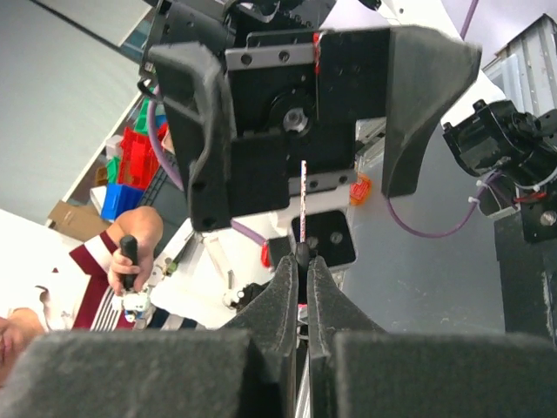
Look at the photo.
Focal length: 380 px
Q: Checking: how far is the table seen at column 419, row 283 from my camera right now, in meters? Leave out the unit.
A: 0.59
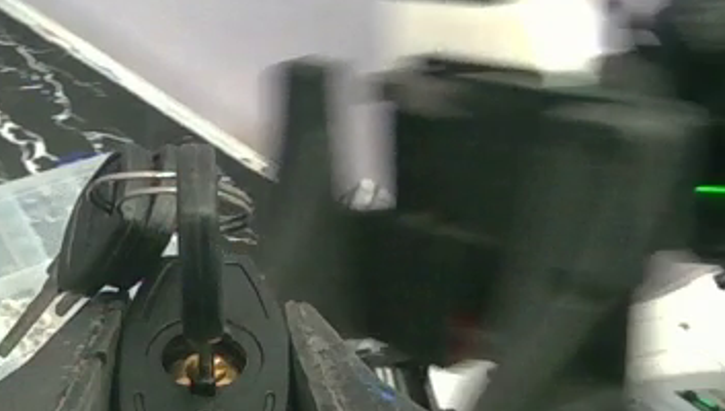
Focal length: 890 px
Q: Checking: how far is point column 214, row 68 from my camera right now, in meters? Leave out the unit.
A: 0.81
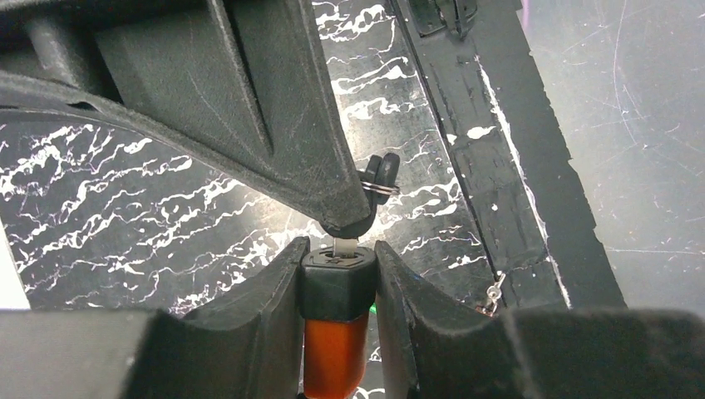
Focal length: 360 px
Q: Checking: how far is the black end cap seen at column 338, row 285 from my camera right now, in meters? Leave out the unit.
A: 0.11
